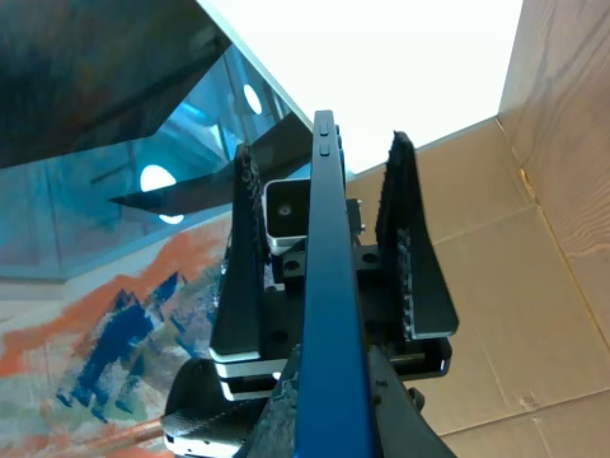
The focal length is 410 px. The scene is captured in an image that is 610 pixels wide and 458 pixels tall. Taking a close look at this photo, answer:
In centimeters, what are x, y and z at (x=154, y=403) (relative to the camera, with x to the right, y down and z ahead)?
(-38.5, 44.9, 107.6)

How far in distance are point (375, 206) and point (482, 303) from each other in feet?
1.051

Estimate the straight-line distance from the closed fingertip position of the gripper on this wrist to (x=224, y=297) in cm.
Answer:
6.8

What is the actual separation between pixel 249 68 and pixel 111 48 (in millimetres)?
188

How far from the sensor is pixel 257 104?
0.724 metres

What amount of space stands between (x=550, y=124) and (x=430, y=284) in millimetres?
606

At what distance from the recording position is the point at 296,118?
2.592ft

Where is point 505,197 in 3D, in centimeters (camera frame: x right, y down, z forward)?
(43.7, -6.8, 87.5)

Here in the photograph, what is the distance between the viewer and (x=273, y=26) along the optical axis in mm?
529

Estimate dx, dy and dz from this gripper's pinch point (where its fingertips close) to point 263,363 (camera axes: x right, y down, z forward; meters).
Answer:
(-0.020, 0.018, 0.066)

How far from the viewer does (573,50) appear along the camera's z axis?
0.466 meters

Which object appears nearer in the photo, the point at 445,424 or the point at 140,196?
the point at 445,424

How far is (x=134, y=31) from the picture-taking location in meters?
0.534

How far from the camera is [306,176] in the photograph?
105.4 cm

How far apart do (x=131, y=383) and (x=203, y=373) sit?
99.8cm

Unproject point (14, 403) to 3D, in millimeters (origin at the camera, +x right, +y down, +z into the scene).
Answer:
(-834, 504, 1223)

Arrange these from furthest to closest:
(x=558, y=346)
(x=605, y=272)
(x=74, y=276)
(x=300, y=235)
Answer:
(x=74, y=276) → (x=558, y=346) → (x=605, y=272) → (x=300, y=235)

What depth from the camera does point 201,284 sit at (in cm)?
109.3

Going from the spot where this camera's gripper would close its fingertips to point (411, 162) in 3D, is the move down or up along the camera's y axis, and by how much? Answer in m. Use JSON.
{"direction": "up", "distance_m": 0.058}

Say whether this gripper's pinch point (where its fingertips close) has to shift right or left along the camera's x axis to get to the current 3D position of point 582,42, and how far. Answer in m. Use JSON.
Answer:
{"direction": "right", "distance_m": 0.307}

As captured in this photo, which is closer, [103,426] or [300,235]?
[300,235]

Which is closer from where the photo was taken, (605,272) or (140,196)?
(605,272)

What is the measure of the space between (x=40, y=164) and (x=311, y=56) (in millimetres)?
527

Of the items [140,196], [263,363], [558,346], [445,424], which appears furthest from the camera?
[140,196]

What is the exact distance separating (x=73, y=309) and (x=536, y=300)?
1.211 meters

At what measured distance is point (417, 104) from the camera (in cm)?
78.5

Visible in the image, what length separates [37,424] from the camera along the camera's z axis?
1185 mm
